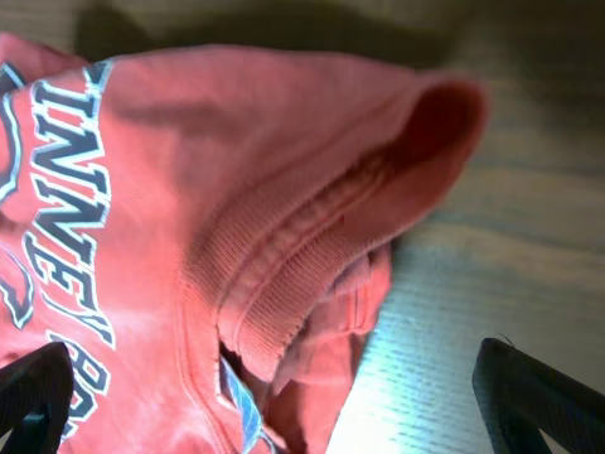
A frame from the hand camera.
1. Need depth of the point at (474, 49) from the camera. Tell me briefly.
The camera sees the point at (474, 49) at a depth of 16.9 centimetres.
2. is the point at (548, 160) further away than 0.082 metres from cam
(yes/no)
yes
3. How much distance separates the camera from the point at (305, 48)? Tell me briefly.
The point at (305, 48) is at a depth of 18.8 centimetres.
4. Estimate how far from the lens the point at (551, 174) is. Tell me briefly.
The camera sees the point at (551, 174) at a depth of 16.9 centimetres.
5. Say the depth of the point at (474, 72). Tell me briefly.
The point at (474, 72) has a depth from the camera of 17.1 centimetres.
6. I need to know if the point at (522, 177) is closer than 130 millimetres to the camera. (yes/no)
no
